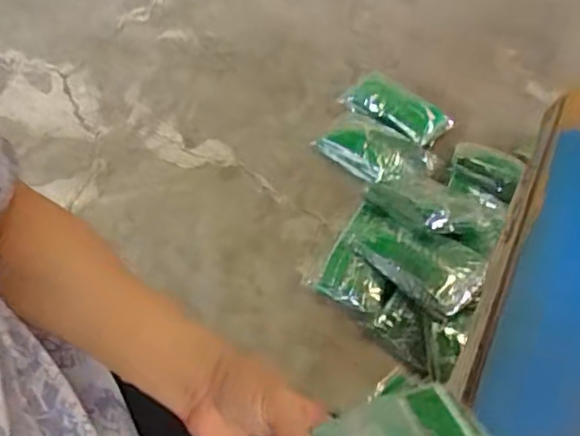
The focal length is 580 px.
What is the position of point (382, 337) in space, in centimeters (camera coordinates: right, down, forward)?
(18.7, 24.3, 116.8)

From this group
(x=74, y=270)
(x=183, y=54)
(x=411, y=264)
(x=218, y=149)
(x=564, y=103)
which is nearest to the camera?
(x=74, y=270)

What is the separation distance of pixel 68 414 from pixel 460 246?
0.892 metres

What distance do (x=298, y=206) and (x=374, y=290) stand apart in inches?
12.81

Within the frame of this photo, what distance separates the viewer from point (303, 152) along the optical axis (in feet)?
4.811

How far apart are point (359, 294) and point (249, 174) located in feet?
1.480

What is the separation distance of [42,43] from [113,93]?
0.294 metres

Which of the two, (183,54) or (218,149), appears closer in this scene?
(218,149)

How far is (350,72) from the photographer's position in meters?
1.638

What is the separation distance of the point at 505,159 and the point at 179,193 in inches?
31.14

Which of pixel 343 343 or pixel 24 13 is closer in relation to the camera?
pixel 343 343

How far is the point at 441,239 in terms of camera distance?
1.162 meters

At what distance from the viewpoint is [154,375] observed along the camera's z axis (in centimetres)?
41.2

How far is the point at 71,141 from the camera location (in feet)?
4.981

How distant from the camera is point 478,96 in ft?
5.496

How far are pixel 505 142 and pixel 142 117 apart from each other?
973 mm

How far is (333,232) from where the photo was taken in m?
1.336

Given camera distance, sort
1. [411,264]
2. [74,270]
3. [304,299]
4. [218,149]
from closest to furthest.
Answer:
[74,270]
[411,264]
[304,299]
[218,149]

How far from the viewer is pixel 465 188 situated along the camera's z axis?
4.376 feet

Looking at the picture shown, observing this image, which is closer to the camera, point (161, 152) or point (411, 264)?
point (411, 264)

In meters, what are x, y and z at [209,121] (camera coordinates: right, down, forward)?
(-0.218, -0.260, 1.569)

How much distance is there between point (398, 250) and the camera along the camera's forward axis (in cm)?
118.9

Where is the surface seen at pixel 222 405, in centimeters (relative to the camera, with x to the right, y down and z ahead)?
(-4.6, 12.7, 39.1)
